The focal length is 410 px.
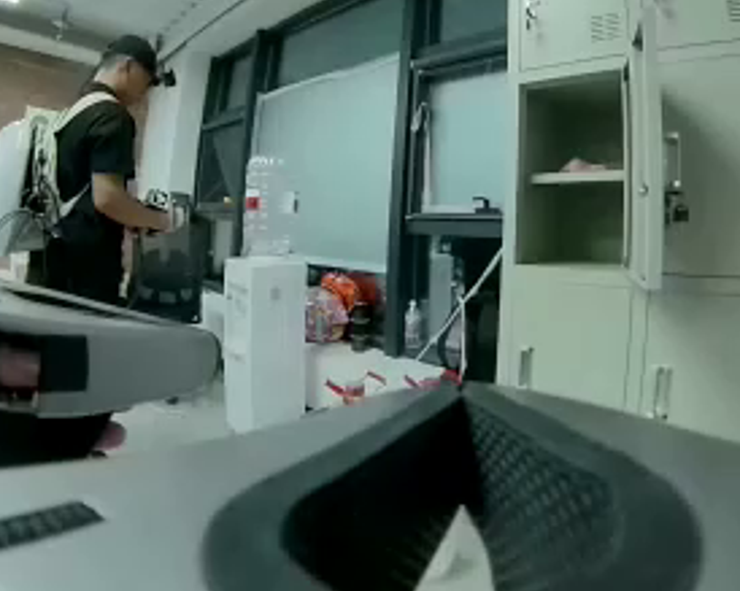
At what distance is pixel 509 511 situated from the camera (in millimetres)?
93

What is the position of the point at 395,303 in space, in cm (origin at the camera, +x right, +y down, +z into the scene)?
(12.2, 4.2, 202.5)

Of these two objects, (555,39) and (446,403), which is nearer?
(446,403)

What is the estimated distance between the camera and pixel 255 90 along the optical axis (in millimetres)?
2989

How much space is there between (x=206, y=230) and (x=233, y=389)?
2280 millimetres

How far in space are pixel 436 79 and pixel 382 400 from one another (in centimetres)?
205.3

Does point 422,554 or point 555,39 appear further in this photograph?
point 555,39

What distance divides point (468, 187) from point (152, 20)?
363.9 centimetres

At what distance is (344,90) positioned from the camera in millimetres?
2303

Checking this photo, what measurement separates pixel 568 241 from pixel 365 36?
6.246 ft

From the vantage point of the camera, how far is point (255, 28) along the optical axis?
9.487 ft

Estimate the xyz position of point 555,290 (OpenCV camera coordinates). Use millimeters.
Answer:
(374, 1, 787)

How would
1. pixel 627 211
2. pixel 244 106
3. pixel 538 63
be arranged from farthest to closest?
pixel 244 106, pixel 538 63, pixel 627 211

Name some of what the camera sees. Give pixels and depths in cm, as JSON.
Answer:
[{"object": "lockers", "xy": [733, 176], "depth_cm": 50.7}]

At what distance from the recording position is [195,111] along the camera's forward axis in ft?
11.801

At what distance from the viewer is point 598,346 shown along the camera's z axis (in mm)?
736

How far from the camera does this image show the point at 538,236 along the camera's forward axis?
93.4 centimetres

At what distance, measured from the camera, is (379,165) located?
2.129 meters
